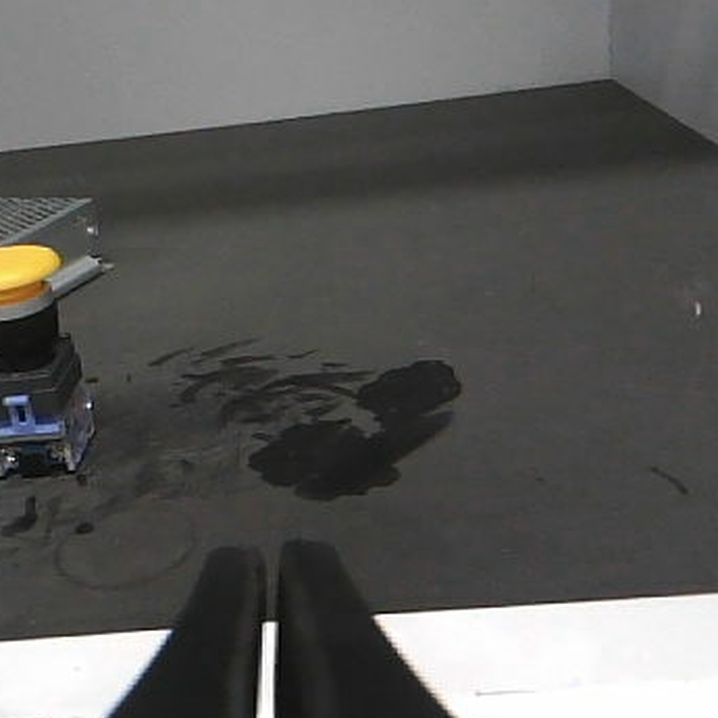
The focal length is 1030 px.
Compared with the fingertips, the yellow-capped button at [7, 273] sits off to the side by 0.08 m left.
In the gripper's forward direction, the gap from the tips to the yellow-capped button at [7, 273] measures 0.23 m.
